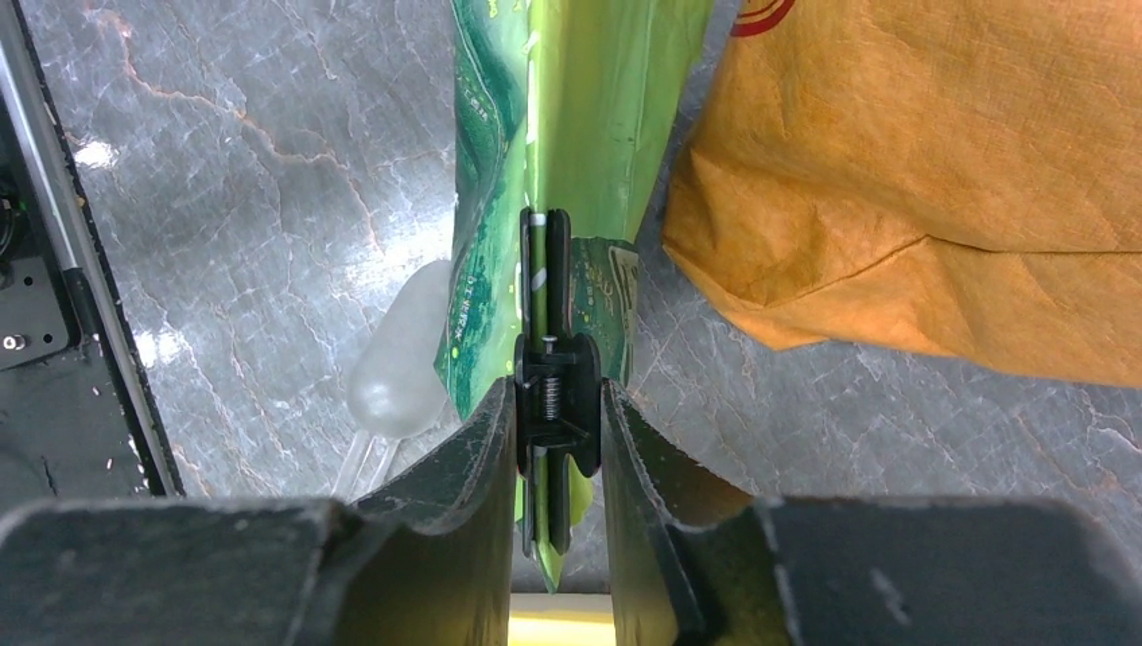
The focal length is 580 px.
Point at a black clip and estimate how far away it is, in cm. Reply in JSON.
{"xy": [556, 370], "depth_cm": 15.0}
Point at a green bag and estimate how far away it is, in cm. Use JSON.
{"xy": [573, 66], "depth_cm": 16.6}
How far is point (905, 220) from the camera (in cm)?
24.4
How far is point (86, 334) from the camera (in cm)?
38.8
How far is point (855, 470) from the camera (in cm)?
36.1
